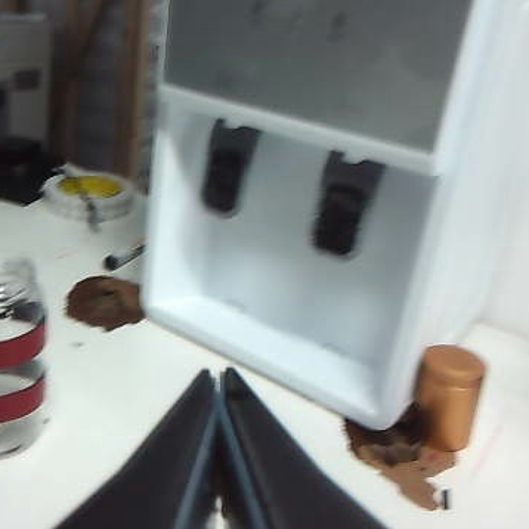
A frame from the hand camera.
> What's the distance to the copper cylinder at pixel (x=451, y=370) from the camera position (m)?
Roughly 0.492 m
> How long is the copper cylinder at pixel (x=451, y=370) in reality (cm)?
Roughly 7.7 cm
